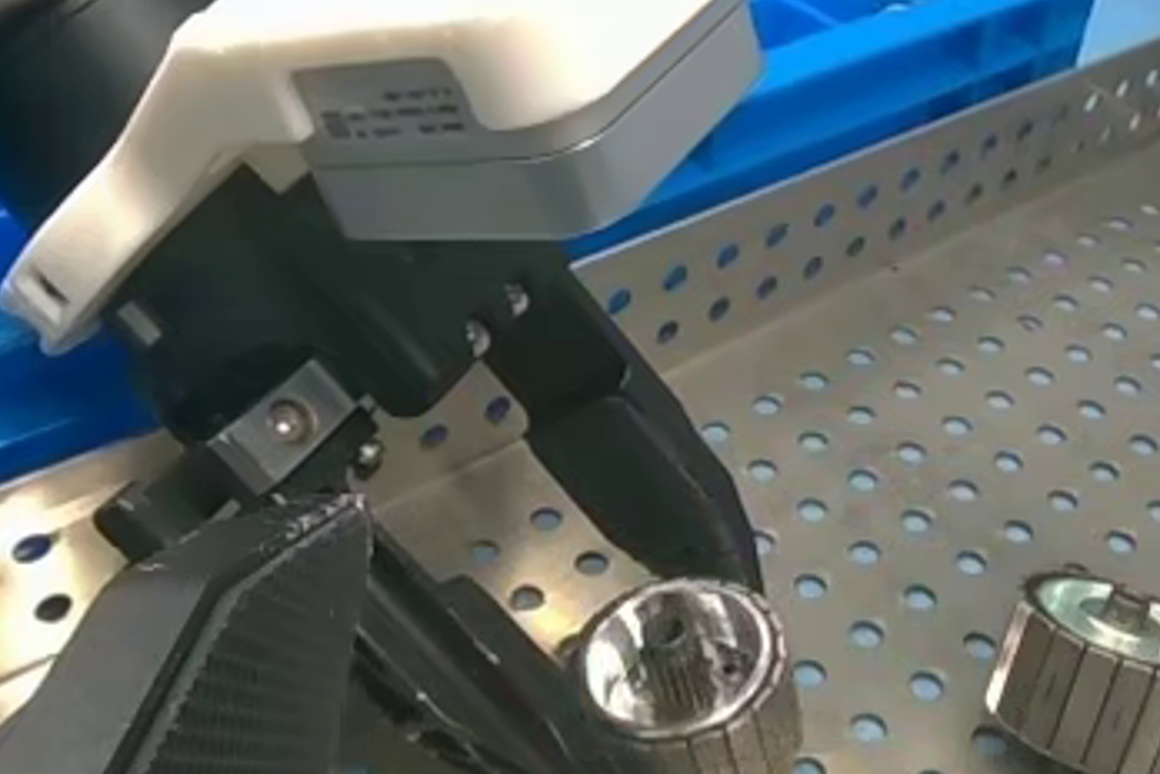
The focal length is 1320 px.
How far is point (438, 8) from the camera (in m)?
0.129
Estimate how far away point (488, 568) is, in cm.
25.8
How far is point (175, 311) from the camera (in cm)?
17.6
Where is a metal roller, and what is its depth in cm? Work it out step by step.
Location: (1105, 678)
Endpoints: (1072, 765), (1138, 594)
Size in pixels = √((1138 - 1072)² + (765 - 594)²) = 183 px
True size ≈ 3.1 cm
Distance = focal length × true size / size in pixels = 1320 × 3.1 / 183 = 22.4 cm
